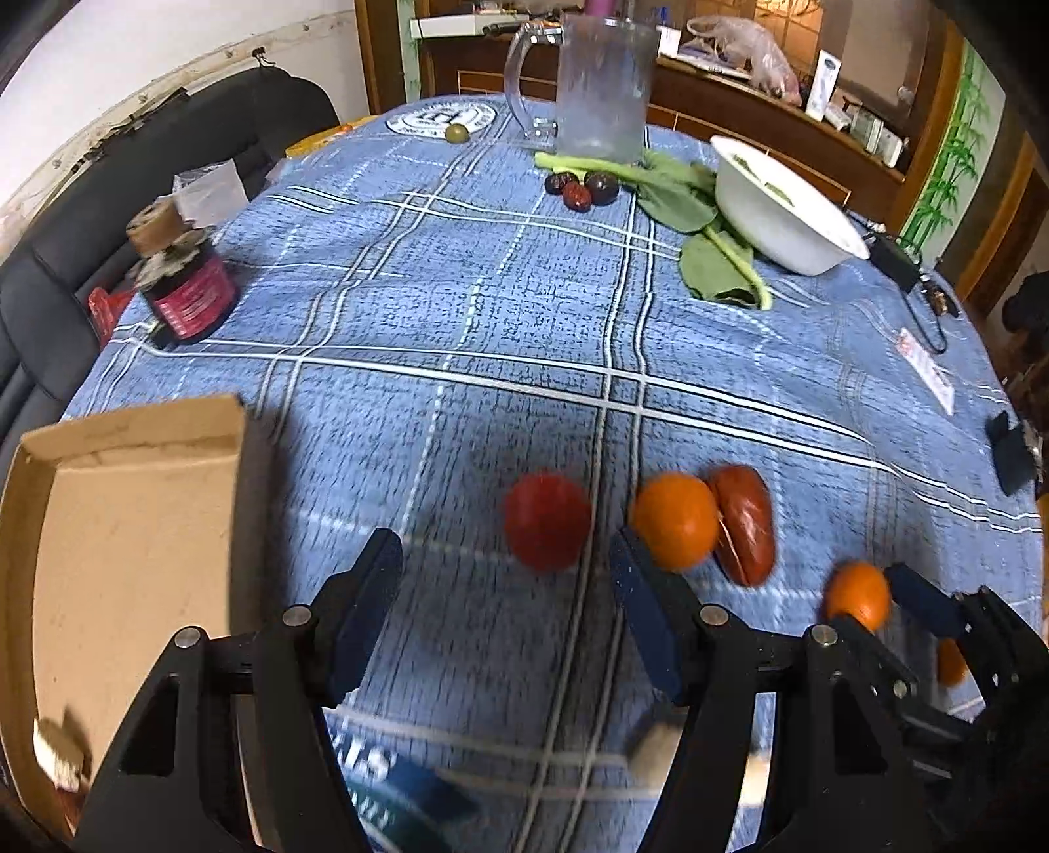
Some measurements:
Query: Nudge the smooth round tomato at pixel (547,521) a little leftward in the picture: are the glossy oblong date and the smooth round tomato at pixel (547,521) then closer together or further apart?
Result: further apart
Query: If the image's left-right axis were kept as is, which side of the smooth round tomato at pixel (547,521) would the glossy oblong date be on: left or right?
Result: right
